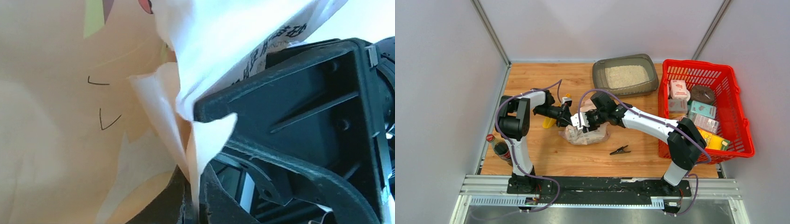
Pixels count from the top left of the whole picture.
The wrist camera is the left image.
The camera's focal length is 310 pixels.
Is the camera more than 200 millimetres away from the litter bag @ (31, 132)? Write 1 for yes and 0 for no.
0
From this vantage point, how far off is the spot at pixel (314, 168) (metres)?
0.142 metres.
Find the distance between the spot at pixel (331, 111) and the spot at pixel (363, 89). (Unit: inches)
Close to 0.7 inches.
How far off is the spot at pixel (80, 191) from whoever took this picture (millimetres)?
Its depth is about 144 millimetres.
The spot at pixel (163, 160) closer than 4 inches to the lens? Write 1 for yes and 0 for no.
0
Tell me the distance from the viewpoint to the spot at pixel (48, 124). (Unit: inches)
Somewhere near 6.0 inches.
